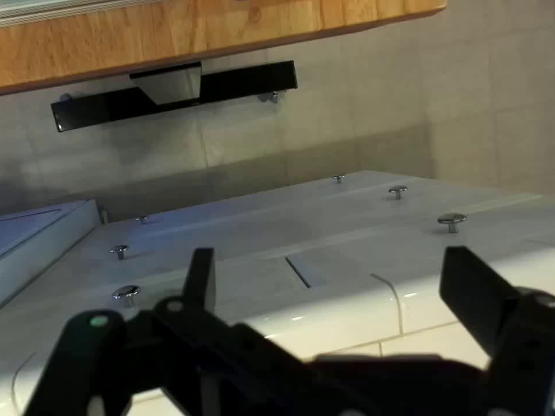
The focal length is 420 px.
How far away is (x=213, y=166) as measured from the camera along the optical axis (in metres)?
1.227

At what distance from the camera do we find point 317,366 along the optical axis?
9.1 cm

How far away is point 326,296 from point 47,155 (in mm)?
1034

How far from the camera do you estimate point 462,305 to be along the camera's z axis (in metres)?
0.150

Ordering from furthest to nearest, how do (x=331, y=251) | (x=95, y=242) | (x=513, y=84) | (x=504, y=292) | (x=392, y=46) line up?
1. (x=513, y=84)
2. (x=392, y=46)
3. (x=95, y=242)
4. (x=331, y=251)
5. (x=504, y=292)

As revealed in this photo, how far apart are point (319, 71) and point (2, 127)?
89.4 centimetres

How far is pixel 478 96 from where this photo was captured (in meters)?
1.342

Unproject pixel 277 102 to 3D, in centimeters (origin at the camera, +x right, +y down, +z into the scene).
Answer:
(-0.2, -30.6, 123.2)

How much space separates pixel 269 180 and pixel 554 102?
0.932 m

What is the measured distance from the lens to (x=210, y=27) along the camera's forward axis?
533 millimetres

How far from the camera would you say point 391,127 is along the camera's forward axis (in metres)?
1.306

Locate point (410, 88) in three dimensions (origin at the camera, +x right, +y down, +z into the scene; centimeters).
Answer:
(39.6, -35.7, 129.8)

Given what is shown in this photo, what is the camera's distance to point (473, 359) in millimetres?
407

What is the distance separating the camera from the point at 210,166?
4.022ft

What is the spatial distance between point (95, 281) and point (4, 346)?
17.5cm

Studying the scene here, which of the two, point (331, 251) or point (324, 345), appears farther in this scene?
point (331, 251)

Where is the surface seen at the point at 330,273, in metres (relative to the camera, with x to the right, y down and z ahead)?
(0.057, 0.070, 0.457)

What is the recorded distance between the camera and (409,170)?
4.388 feet

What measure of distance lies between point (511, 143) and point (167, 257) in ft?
3.973

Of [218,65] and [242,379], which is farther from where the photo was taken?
[218,65]

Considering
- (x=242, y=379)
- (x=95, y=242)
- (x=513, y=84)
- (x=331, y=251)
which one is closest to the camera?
(x=242, y=379)

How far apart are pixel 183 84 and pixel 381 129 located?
1.959ft

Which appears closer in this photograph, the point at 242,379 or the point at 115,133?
the point at 242,379
